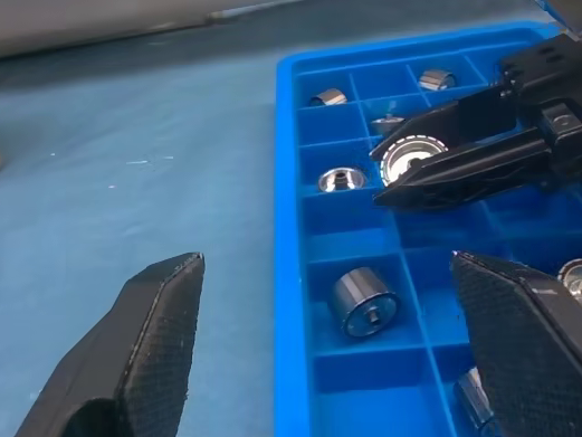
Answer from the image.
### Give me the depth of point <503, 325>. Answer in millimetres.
The depth is 81 millimetres.

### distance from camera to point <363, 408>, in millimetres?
I'd say 194 millimetres.

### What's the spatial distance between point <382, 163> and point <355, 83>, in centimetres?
My estimate is 17.1 centimetres.

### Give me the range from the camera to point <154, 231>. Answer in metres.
It's about 0.337 metres away.

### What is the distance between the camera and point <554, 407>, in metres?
Depth: 0.067 metres.

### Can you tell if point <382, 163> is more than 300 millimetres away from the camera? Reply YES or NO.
NO

